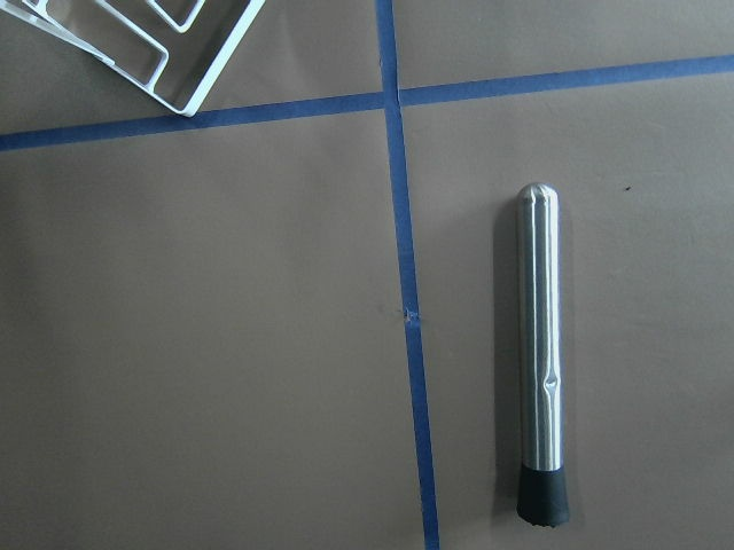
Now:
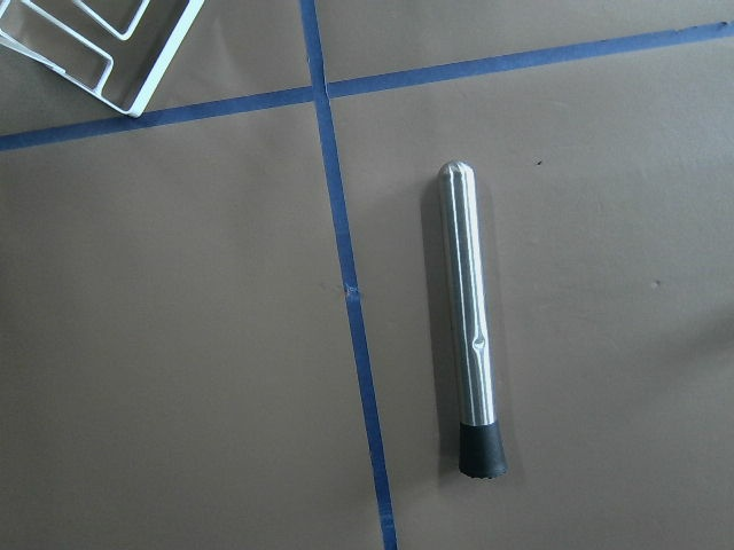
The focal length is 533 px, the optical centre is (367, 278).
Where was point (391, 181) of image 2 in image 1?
[463, 200]
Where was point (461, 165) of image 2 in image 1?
[545, 189]
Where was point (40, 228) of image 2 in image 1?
[81, 231]
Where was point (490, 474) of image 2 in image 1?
[553, 523]
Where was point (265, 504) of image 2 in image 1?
[305, 535]
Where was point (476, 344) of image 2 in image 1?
[547, 384]
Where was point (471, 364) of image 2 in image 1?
[540, 405]
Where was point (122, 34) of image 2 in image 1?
[179, 26]
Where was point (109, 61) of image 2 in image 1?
[164, 54]
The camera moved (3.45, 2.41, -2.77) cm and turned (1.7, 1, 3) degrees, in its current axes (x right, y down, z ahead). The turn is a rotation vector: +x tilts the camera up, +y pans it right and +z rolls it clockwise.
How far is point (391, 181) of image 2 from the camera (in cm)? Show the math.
In image 1: (463, 200)
Lens distortion: small
With the camera's turn undone = (463, 200) rotated by (-1.7, -1, -3) degrees = (449, 212)
Disparity in x = 449 - 391 = 58 px
Pixels from centre = 449 - 367 = 82 px
Depth = (focal length × move right - pixels from centre × move ahead) / disparity = (533 × 3.45 - 82 × (-2.77)) / 58 = (1838.85 - (-227.14)) / 58 = 2065.99 / 58 = 35.6 cm
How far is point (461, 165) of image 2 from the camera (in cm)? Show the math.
In image 1: (545, 189)
Lens distortion: small
With the camera's turn undone = (545, 189) rotated by (-1.7, -1, -3) degrees = (529, 197)
Disparity in x = 529 - 461 = 68 px
Pixels from centre = 529 - 367 = 162 px
Depth = (focal length × move right - pixels from centre × move ahead) / disparity = (533 × 3.45 - 162 × (-2.77)) / 68 = (1838.85 - (-448.74)) / 68 = 2287.59 / 68 = 33.6 cm
